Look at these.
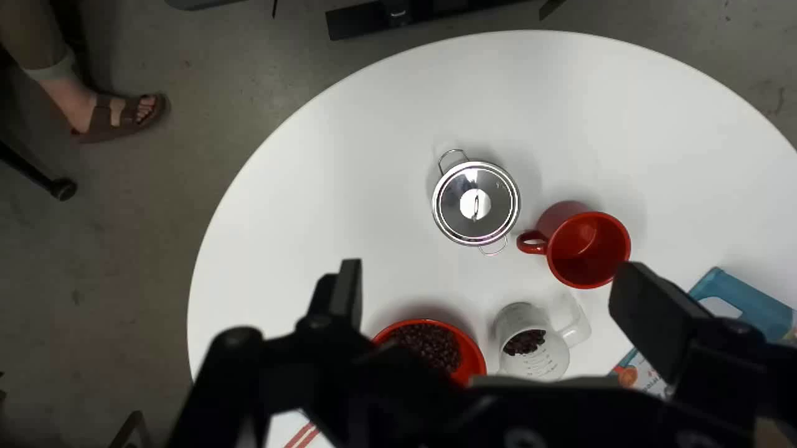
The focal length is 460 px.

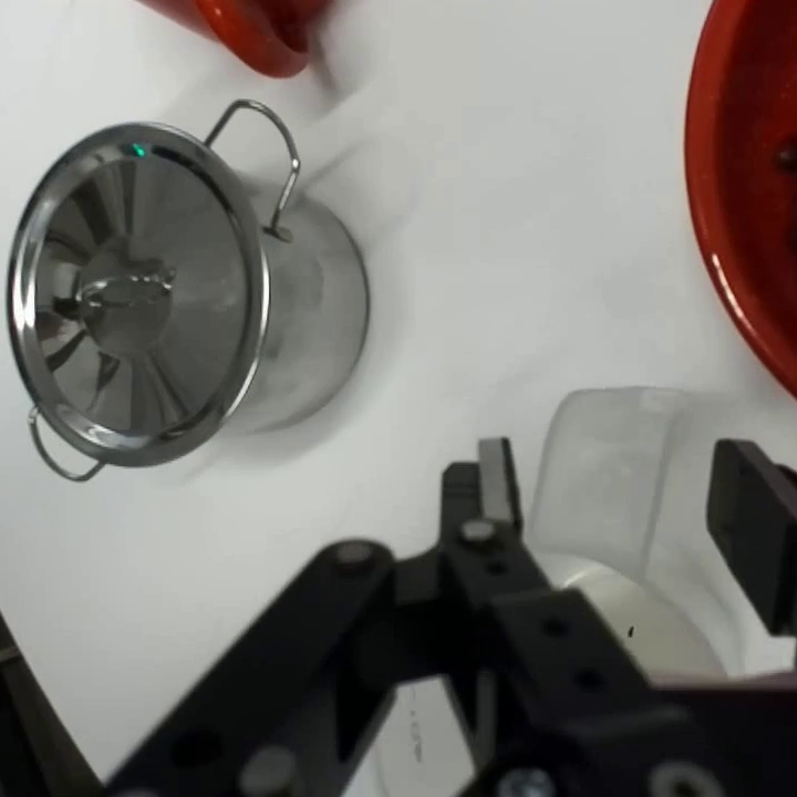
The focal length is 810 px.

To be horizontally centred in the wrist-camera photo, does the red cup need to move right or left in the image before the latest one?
left
